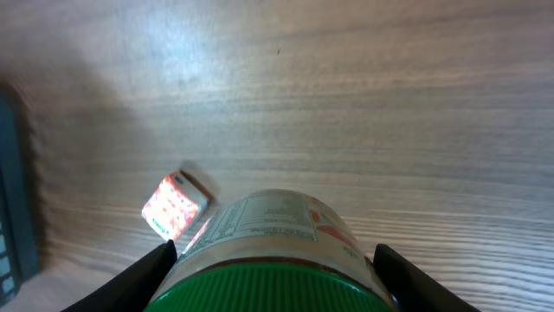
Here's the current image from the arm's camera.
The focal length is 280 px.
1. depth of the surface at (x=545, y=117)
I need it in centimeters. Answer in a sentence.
Seen from the camera, the surface at (x=545, y=117) lies at a depth of 22.9 centimeters.
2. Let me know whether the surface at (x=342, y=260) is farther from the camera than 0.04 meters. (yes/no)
yes
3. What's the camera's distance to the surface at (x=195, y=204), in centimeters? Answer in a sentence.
The distance between the lens and the surface at (x=195, y=204) is 31.9 centimeters.
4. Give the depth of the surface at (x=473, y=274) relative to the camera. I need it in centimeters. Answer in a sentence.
The range from the camera to the surface at (x=473, y=274) is 27.2 centimeters.
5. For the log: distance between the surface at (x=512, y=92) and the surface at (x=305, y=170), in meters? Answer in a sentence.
Going straight from the surface at (x=512, y=92) to the surface at (x=305, y=170) covers 0.190 meters.
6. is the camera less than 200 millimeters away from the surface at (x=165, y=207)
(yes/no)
no
